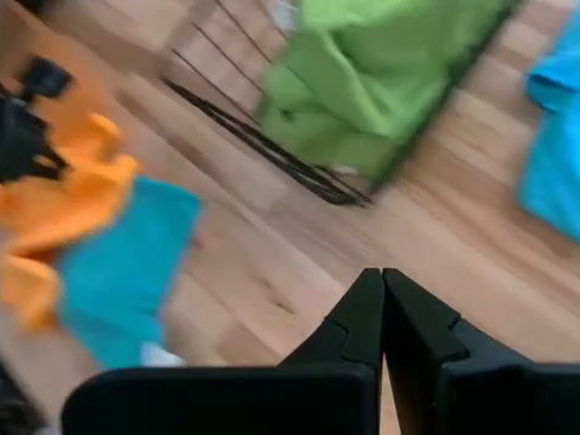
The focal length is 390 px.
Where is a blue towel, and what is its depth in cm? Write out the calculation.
Position in the image: (119, 266)
Edge pixels: (95, 359), (145, 179)
Span in pixels = √((145 - 95)² + (359 - 179)²) = 187 px
Physical span ≈ 20.0 cm
Distance = focal length · physical span / span in pixels = 390 · 20.0 / 187 = 41.7 cm
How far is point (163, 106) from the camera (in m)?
0.479
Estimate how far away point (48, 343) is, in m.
0.446
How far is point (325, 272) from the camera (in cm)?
38.2
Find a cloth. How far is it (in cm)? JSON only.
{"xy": [358, 80], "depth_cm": 28.1}
